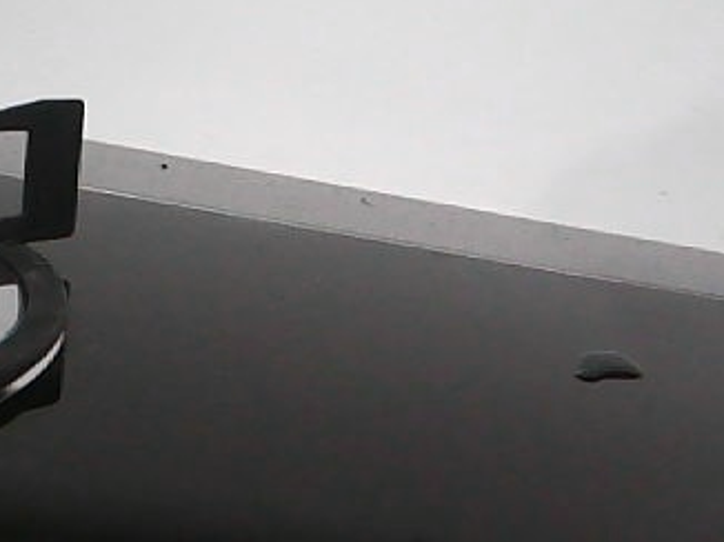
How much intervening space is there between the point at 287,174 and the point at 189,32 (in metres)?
0.084

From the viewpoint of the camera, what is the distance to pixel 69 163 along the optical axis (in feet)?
1.233

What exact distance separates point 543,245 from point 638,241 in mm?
68

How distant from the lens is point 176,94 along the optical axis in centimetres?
55.1

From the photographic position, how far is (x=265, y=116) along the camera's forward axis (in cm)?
55.6

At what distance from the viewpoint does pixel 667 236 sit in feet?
1.910

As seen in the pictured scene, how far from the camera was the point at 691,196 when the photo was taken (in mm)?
575

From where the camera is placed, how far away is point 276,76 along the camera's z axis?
0.549 m

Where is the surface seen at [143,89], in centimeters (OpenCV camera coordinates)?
(-10.8, -8.9, 55.0)

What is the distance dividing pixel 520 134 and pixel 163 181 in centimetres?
18.2

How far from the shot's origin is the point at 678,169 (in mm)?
570

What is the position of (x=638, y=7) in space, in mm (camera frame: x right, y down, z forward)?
(135, -128, 542)

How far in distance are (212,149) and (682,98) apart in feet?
0.787

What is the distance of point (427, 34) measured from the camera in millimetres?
544

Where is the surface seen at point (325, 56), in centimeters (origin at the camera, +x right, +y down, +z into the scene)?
(-1.8, -10.6, 54.6)

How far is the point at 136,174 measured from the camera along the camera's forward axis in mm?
524

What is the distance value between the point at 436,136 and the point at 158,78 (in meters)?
0.141
